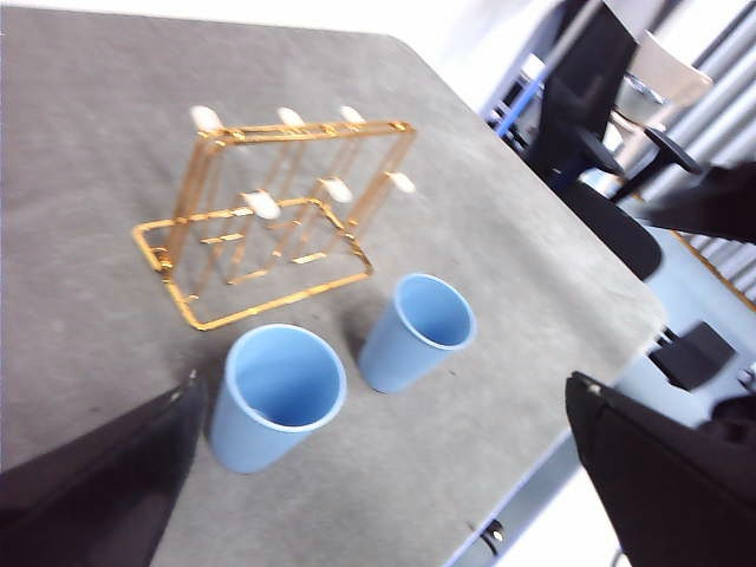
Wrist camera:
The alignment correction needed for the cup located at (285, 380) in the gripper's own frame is 81 mm left and 151 mm down.
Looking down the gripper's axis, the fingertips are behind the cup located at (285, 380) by 259 mm.
